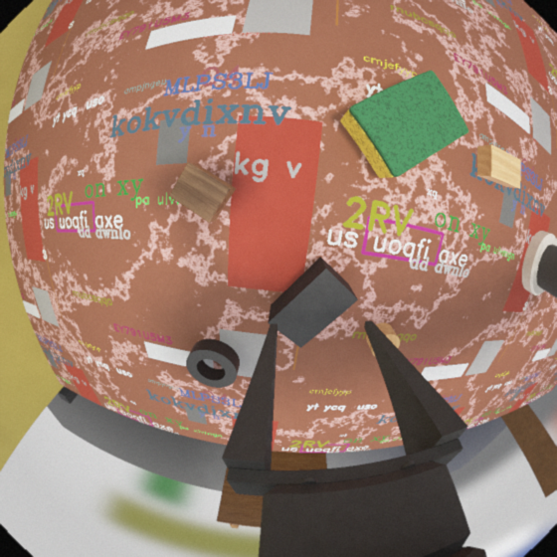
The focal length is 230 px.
Question: Pixel (404, 83) is how far from the block at pixel (311, 303)? Measure in centimeters.
Answer: ~18.5 cm

Question: Pixel (352, 94) is how far from the sponge at pixel (405, 124)? Measure in centimeters.
Answer: ~5.5 cm

Question: Pixel (134, 211) is how far from pixel (127, 373)? Measure in centimeters.
Answer: ~23.6 cm

Question: Pixel (365, 423) is how far from pixel (419, 94)? Measure in centimeters.
Answer: ~39.6 cm

Question: Is the sponge at pixel (405, 124) at less than 20 cm from the camera? True or false?
Answer: true

Question: How far is the block at pixel (311, 303) from me, looking through this camera? Measure in centimeters.
Answer: ~17.5 cm

